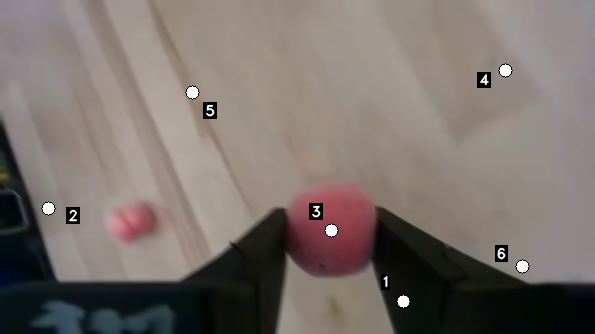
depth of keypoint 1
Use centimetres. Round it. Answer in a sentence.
Keypoint 1 lies at roughly 8 cm from the camera.
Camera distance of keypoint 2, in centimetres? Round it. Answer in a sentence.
The image puts keypoint 2 at a depth of 30 cm.
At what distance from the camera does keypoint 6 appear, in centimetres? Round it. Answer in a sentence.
The distance between the camera and keypoint 6 comes out to 16 cm.
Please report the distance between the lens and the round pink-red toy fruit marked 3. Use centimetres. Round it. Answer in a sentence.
Seen from the camera, the round pink-red toy fruit marked 3 lies at a depth of 9 cm.
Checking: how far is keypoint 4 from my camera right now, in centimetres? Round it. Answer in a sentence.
Keypoint 4 appears at a camera distance of 16 cm.
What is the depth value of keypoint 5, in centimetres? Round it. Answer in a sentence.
From the lens, keypoint 5 is about 24 cm away.
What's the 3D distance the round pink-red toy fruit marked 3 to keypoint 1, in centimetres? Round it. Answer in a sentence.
The distance separating the round pink-red toy fruit marked 3 and keypoint 1 is roughly 3 cm.
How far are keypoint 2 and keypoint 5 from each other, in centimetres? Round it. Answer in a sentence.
Going straight from keypoint 2 to keypoint 5 covers 21 cm.
